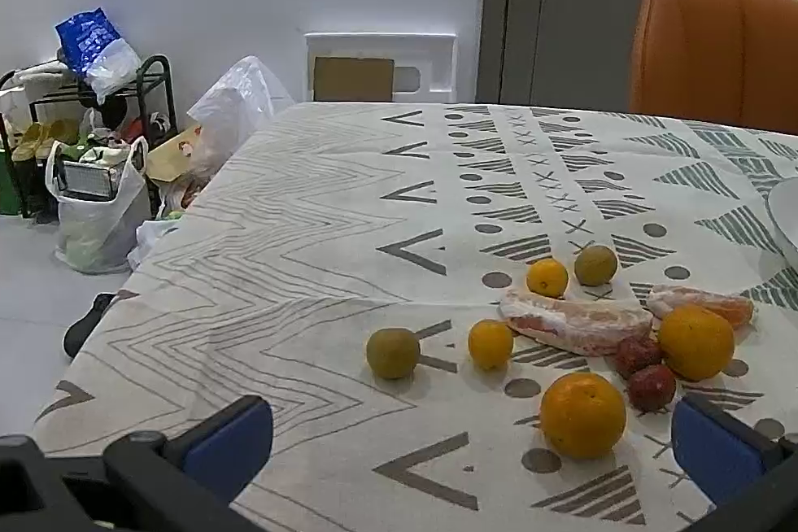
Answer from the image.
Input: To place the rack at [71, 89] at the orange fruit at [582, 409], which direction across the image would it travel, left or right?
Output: Right
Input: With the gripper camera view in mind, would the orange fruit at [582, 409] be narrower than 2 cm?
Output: No
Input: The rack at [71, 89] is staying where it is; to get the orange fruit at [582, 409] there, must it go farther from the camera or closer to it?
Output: Farther
